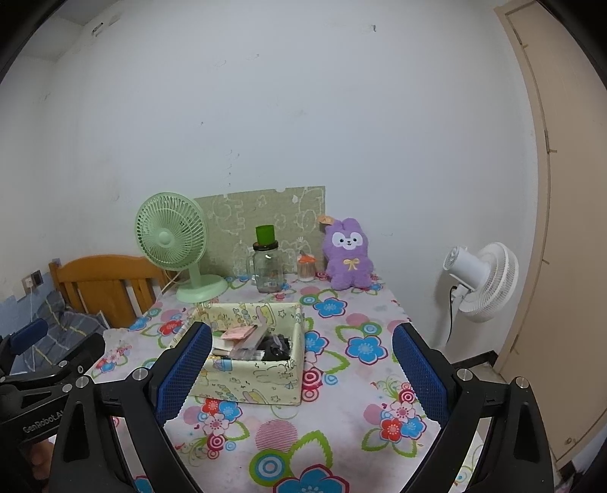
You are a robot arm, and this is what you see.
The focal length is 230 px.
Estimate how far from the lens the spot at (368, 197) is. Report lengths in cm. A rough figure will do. About 72 centimetres from the camera.
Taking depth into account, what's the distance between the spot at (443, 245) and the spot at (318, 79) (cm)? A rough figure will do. It's about 74 centimetres.
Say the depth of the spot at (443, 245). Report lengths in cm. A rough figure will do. 77 centimetres or so.
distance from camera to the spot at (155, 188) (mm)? 693 millimetres, roughly.
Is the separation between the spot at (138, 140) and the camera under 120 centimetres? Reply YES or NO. YES
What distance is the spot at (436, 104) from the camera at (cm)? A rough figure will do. Depth: 60 centimetres.
